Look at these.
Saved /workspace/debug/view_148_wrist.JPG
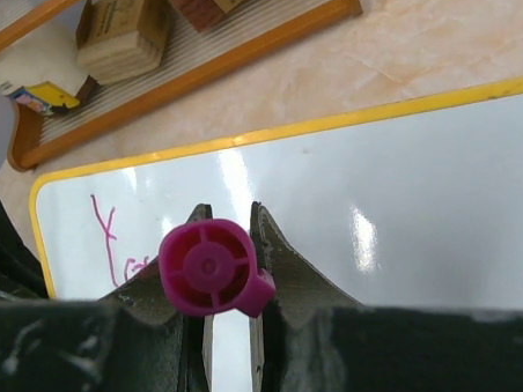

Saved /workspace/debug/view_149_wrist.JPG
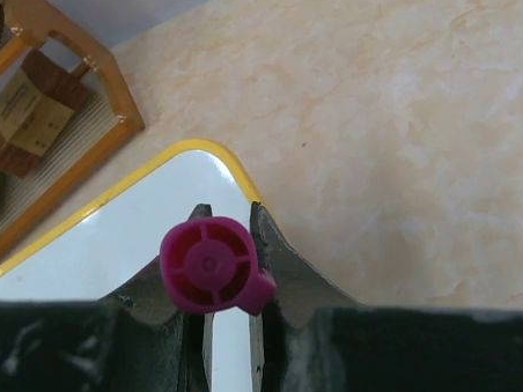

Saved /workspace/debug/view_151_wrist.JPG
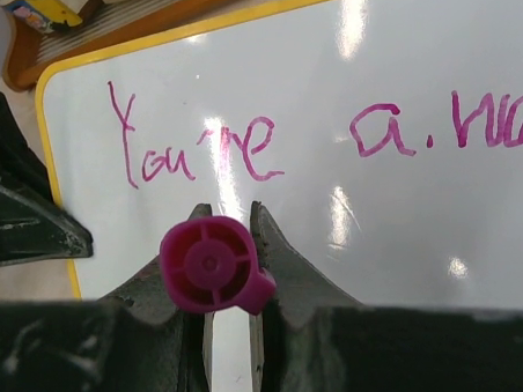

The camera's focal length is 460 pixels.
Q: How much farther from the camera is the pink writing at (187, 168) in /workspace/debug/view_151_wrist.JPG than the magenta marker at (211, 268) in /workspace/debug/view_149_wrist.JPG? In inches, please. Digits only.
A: 5.8
